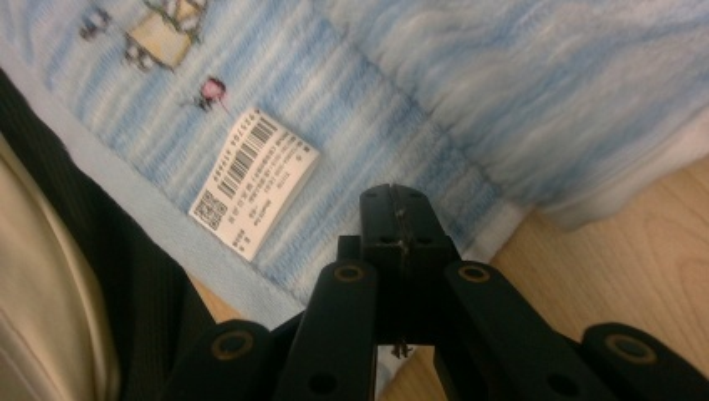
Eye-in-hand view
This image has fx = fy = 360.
What's the range from the camera to the spot at (206, 132)? A rough figure will do.
0.13 metres

I need the actual distance from the spot at (398, 29) to the spot at (131, 30), not the on-screen one. A rough figure will do.
0.10 metres

Let me know the depth of the spot at (330, 246). A rough figure will do.
0.12 metres

Based on this photo, what's the distance between the spot at (94, 45) and the spot at (330, 246)? A rough figure will do.
0.12 metres

Depth of the spot at (131, 30) from the viewer? A rough figure will do.
0.14 metres

Depth estimate for the spot at (398, 29), please. A rough figure will do.
0.12 metres

Can you tell if the spot at (596, 47) is more than 0.2 metres away from the camera?
no

Is the gap between the camera and the spot at (81, 59) smaller than 0.07 metres?
no

